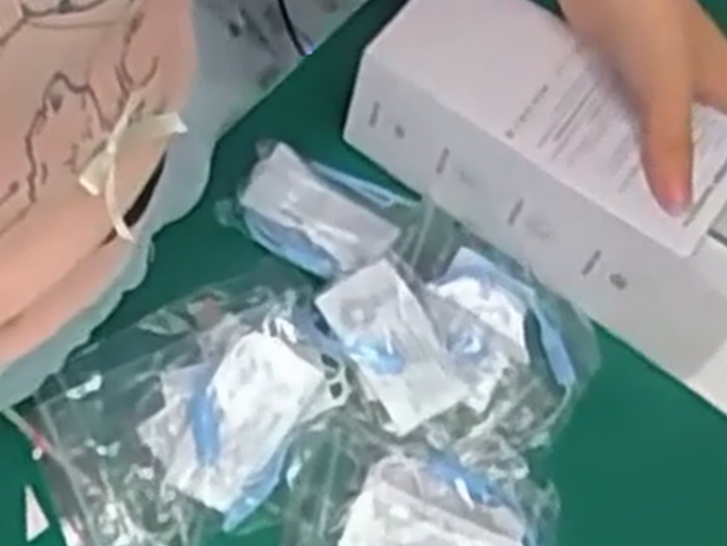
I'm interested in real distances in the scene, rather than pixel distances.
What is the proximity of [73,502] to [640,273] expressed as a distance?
0.256m

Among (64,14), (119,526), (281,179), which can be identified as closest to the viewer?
(64,14)

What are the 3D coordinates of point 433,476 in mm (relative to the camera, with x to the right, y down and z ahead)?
(29, 85, 537)

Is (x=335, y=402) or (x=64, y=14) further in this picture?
(x=335, y=402)

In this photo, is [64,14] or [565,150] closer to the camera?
[64,14]

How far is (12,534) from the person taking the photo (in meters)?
0.510

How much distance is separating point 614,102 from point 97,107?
0.877ft

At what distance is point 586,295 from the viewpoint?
574 millimetres

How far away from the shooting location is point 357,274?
1.824 ft

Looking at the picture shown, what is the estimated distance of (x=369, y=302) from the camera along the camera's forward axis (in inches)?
21.58

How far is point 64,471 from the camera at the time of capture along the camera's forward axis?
0.519 m

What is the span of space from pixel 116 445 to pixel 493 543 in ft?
0.525

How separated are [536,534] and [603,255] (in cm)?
12.2

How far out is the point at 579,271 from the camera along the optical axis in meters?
0.570

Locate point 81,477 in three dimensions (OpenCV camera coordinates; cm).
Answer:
(-11.6, 8.5, 51.8)

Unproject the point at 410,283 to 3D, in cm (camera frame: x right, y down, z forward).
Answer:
(2.0, 0.4, 55.5)

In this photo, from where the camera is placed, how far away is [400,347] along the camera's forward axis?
21.30 inches

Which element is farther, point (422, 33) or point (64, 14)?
point (422, 33)

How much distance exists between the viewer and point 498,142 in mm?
542

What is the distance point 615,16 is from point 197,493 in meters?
0.258

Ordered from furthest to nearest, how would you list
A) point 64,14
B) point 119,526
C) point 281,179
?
point 281,179 → point 119,526 → point 64,14

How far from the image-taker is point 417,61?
556 mm

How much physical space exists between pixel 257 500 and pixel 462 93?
193 millimetres
